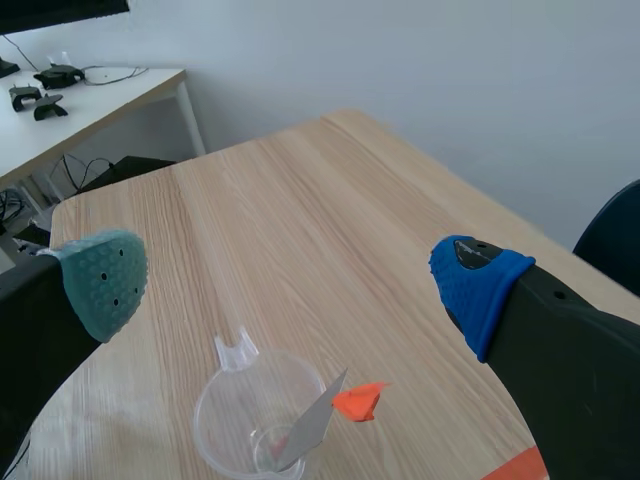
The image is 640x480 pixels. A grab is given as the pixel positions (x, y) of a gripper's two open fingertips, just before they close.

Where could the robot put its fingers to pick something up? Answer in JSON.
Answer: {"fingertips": [[328, 456], [392, 383]]}

